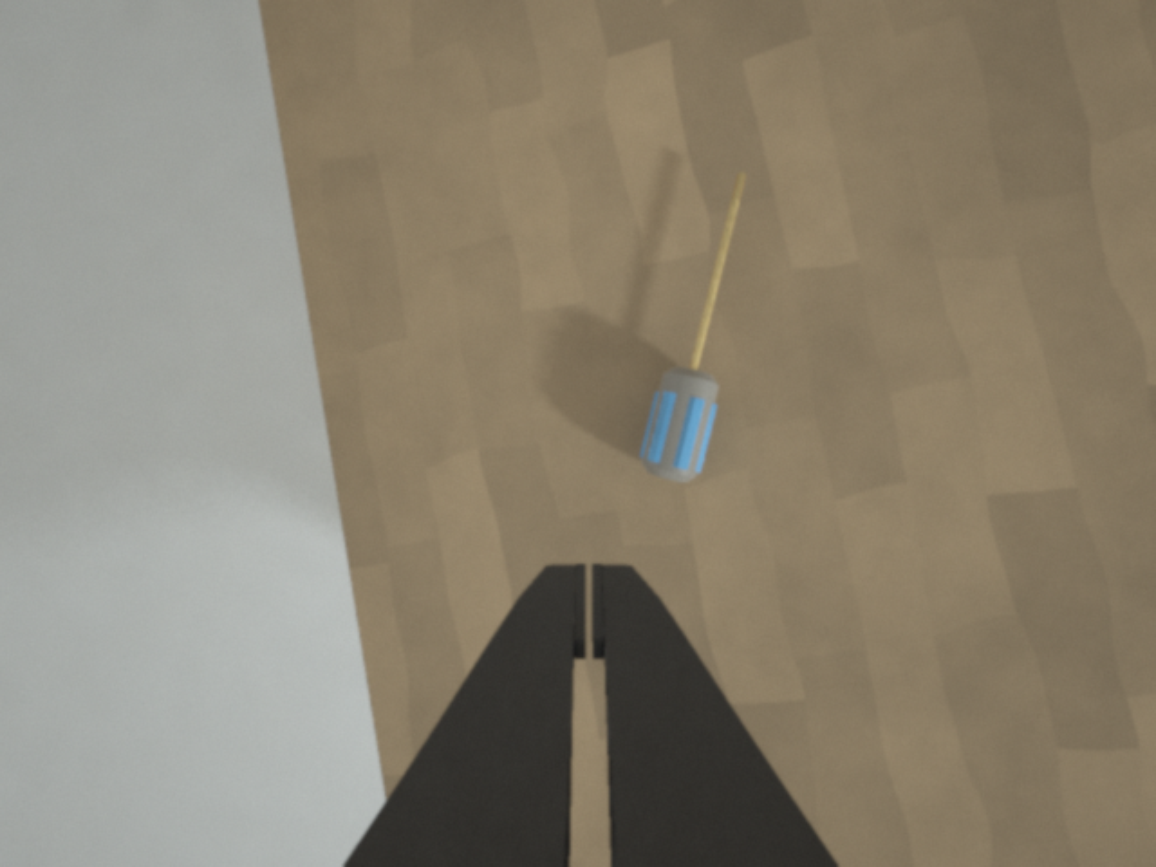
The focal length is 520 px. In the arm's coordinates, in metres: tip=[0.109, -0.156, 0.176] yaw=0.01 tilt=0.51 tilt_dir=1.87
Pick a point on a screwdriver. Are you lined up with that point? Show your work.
Screwdriver: pixel (687, 392)
Where the gripper would land: (634, 498)
Gap right in the picture ~ 0.020 m
Gap up in the picture ~ 0.040 m
Picture right, in the arm's axes = (cos(yaw), sin(yaw)) = (cos(0.01), sin(0.01)) = (1.000, 0.010)
Picture up, in the arm's axes = (-sin(yaw), cos(yaw)) = (-0.010, 1.000)
Move = gap right * picture right + gap up * picture up = 0.020 * (1.000, 0.010) + 0.040 * (-0.010, 1.000) = (0.020, 0.040) m
Goal = tip + move = (0.109, -0.156) + (0.020, 0.040) = (0.129, -0.116) m
Distance to move = sqrt(0.020**2 + 0.040**2) = 0.045 m
Lined up (within 0.02 m)? 0.045 >= 0.02, so no
